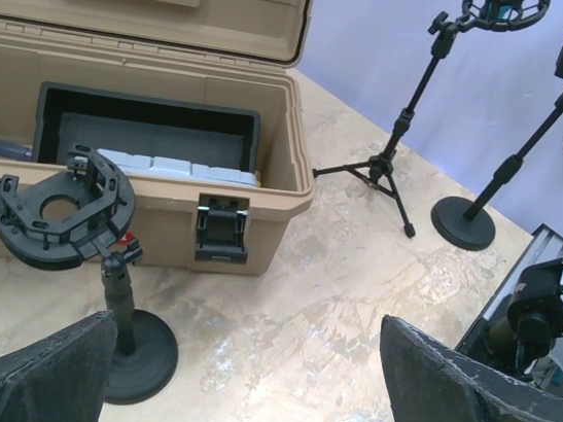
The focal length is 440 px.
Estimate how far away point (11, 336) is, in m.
0.483
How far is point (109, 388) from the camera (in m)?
0.458
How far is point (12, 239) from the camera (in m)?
0.323
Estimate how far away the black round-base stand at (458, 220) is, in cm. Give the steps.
True span ≈ 10.8 cm
Endpoints: (435, 204), (490, 243)
Span in the image = √((490 − 435)² + (243 − 204)²) = 67 px
Distance = focal length × true span ÷ span in the image = 440 × 10.8 ÷ 67 = 70.9 cm
